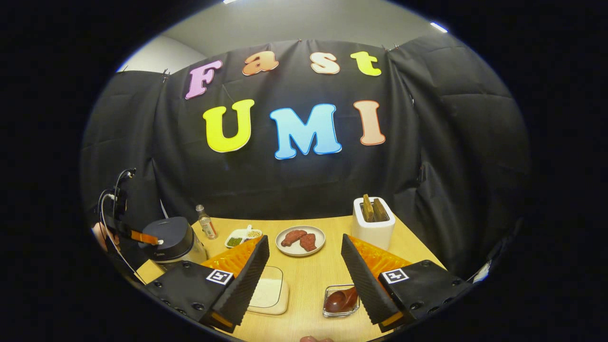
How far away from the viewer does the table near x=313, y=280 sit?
37.5 centimeters
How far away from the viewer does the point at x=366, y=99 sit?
77.8 centimeters
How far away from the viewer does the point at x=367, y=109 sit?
78.8 centimeters
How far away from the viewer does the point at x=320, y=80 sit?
74.1 centimeters
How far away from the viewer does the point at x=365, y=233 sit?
42.3 centimeters
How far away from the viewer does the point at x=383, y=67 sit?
73.7 centimeters
